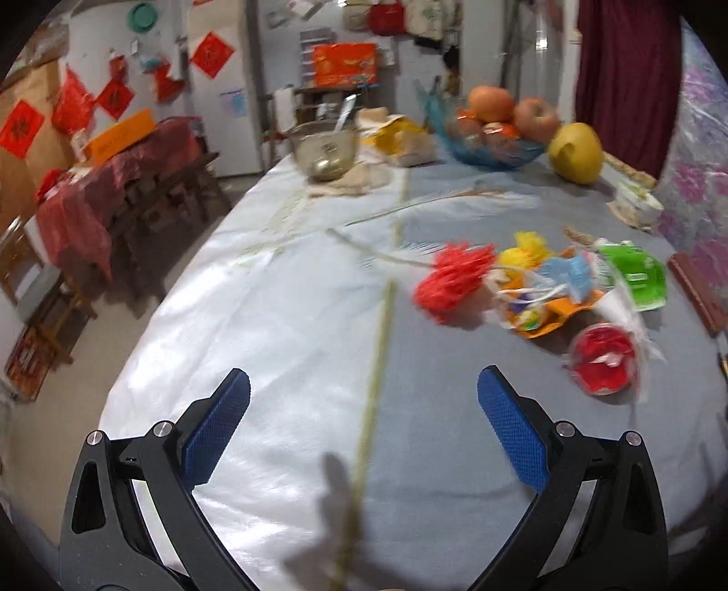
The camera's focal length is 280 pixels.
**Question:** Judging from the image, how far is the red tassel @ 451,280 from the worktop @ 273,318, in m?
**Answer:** 0.136 metres

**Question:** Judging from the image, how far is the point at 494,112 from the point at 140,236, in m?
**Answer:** 2.248 metres

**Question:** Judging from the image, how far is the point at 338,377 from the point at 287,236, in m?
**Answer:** 0.174 metres

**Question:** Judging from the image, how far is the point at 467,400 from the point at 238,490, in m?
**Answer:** 0.150 metres

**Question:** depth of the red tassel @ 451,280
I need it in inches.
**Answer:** 7.5 inches

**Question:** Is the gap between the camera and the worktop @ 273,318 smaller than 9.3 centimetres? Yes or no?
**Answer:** no

